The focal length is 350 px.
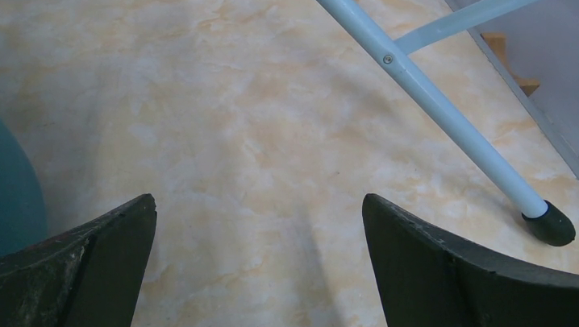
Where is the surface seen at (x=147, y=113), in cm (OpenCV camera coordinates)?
(-10.7, -3.7, 25.6)

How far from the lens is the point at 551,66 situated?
0.32 meters

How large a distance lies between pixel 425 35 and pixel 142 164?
0.19 metres

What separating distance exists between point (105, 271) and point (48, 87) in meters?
0.23

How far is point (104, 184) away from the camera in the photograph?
0.23 meters

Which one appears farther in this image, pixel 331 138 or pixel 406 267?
pixel 331 138

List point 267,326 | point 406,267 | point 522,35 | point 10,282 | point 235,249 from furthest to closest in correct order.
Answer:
point 522,35
point 235,249
point 267,326
point 406,267
point 10,282

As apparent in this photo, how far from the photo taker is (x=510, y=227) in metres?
0.23

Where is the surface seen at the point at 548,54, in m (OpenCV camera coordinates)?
(0.235, -0.099, 0.325)

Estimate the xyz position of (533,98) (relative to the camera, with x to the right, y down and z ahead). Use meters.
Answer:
(0.228, -0.061, 0.336)

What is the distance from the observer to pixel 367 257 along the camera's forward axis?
0.21 meters

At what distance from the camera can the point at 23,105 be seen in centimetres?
25.2

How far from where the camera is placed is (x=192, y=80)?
0.906 ft

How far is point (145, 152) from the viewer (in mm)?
240

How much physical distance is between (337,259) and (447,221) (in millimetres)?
78

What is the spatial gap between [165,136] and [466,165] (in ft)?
0.71

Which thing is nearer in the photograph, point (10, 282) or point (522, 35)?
point (10, 282)

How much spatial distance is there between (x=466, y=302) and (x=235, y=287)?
0.480ft

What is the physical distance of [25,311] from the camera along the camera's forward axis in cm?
6.5

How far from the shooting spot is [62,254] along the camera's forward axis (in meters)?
0.08

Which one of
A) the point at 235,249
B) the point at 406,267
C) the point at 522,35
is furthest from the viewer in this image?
the point at 522,35

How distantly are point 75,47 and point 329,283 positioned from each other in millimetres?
281

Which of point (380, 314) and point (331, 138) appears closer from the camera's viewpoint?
point (380, 314)
